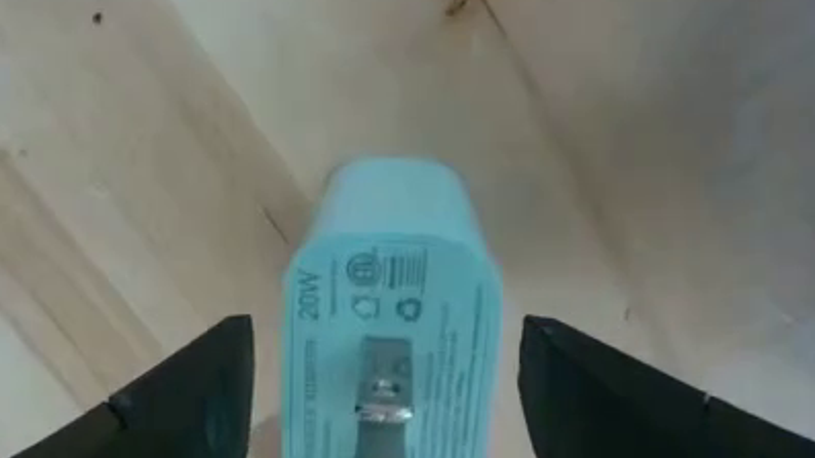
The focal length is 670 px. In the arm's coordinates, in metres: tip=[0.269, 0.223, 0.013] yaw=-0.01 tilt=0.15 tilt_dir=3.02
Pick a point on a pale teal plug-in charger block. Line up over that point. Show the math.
Pale teal plug-in charger block: pixel (391, 280)
Going straight down, the gripper lands at: (400, 346)
Gap right in the picture ≈ 0.000 m
Gap up in the picture ≈ 0.021 m
Picture right, in the arm's axes = (cos(yaw), sin(yaw)) = (cos(-0.01), sin(-0.01)) = (1.000, -0.010)
Picture up, in the arm's axes = (-sin(yaw), cos(yaw)) = (0.010, 1.000)
Move = gap right × picture right + gap up × picture up = 0.000 × (1.000, -0.010) + 0.021 × (0.010, 1.000) = (0.000, 0.021) m
New position = tip + move = (0.269, 0.223) + (0.000, 0.021) = (0.269, 0.244) m
Distance to move = √(0.000² + 0.021²) = 0.021 m
Lined up already (within 0.02 m)? 0.021 ≥ 0.02, so no
